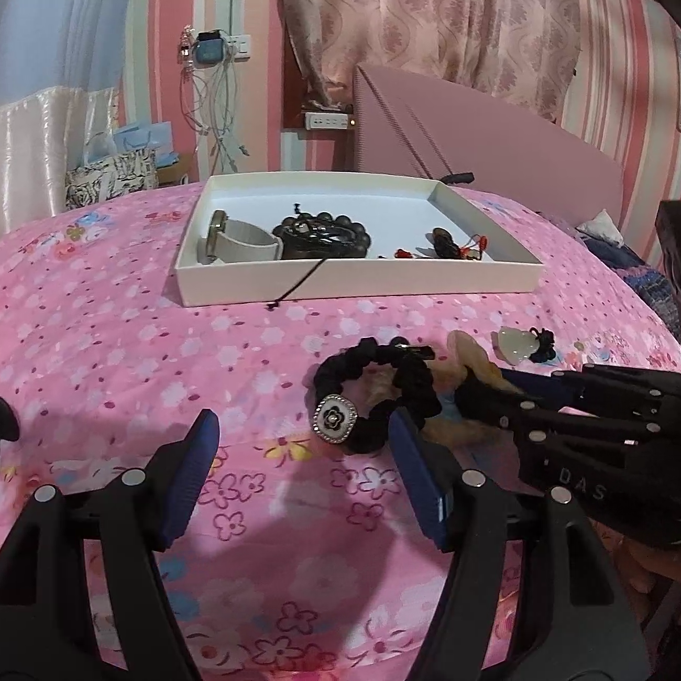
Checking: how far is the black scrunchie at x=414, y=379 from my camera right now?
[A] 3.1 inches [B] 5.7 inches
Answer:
[B]
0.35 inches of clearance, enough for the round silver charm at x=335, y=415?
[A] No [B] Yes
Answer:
[A]
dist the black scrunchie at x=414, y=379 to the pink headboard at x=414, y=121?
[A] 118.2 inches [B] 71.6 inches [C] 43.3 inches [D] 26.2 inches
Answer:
[C]
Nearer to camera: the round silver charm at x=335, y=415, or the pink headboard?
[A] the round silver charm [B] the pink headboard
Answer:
[A]
